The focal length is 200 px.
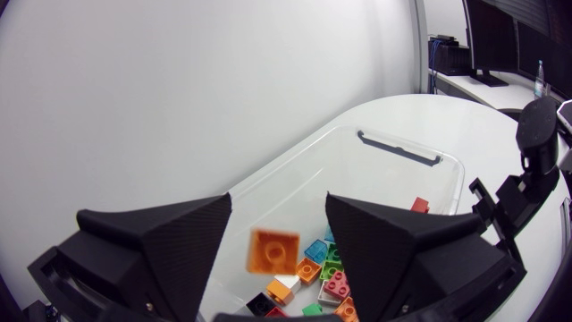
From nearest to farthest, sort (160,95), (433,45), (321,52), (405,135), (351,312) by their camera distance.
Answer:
(351,312) → (160,95) → (405,135) → (321,52) → (433,45)

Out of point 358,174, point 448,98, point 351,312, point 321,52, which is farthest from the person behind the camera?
point 448,98

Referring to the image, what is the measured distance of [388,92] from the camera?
0.988m

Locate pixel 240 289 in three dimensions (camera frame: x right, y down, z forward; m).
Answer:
(-0.049, 0.190, 0.217)

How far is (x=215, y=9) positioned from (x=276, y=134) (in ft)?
1.193

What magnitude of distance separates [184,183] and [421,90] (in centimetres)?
100.0

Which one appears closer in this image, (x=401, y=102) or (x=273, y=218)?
(x=273, y=218)

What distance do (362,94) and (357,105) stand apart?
106 mm

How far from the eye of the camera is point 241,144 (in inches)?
19.73

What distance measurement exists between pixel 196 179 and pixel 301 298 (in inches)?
13.40

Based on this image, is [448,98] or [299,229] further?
[448,98]

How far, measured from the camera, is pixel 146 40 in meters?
0.289

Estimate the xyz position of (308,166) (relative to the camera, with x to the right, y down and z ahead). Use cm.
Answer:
(3.9, 2.6, 25.1)

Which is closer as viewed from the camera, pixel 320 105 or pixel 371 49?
pixel 320 105

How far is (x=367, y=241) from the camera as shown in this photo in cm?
6.4

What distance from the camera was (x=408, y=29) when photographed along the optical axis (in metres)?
1.053

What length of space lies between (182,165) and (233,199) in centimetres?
27.6

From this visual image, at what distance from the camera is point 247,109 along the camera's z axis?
484 millimetres

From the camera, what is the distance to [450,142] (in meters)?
0.423

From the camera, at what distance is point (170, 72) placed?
1.125 ft

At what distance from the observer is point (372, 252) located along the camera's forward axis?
0.196ft

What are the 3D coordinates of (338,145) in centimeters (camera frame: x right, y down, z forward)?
(8.6, -0.1, 27.8)

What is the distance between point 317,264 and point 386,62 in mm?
1022
